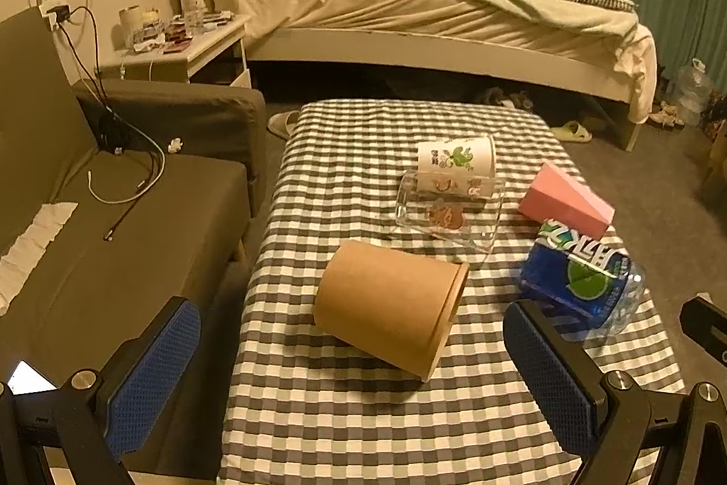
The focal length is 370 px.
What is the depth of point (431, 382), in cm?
24.8
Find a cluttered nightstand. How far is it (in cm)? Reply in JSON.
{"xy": [221, 50], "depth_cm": 116.0}
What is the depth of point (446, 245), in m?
0.354
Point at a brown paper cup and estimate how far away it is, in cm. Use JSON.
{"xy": [386, 301], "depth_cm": 22.4}
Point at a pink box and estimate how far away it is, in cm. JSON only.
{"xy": [553, 195], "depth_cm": 33.5}
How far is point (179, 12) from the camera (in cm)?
137.8
